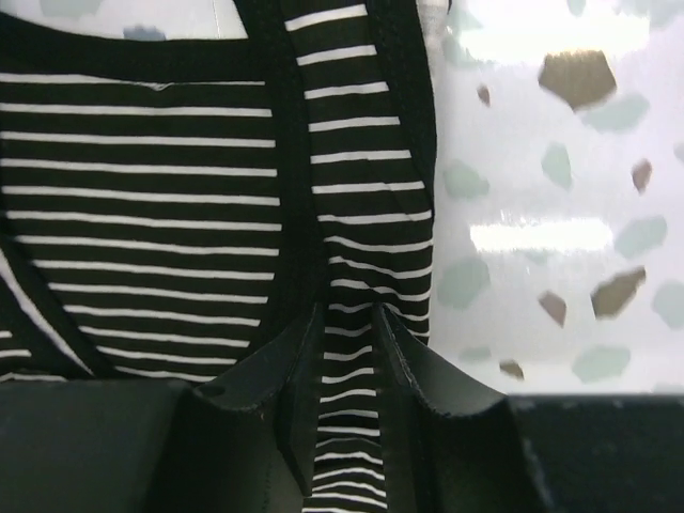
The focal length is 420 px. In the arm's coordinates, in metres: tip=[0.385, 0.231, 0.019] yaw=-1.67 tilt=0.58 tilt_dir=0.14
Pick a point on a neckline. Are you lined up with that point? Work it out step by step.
Neckline: at (58, 52)
Where the gripper would land: (346, 313)
Offset right in the picture: about -0.092 m
Offset up in the picture: about 0.085 m
Picture right, in the arm's axes = (cos(yaw), sin(yaw)) = (cos(-1.67), sin(-1.67)) = (-0.099, -0.995)
Picture up, in the arm's axes = (-sin(yaw), cos(yaw)) = (0.995, -0.099)
Move = offset right * picture right + offset up * picture up = -0.092 * (-0.099, -0.995) + 0.085 * (0.995, -0.099) = (0.094, 0.083) m
Goal = tip + move = (0.385, 0.231) + (0.094, 0.083) = (0.479, 0.314) m
Length of the move = sqrt(0.094^2 + 0.083^2) = 0.125 m
Lined up (within 0.02 m)? 0.125 >= 0.02, so no
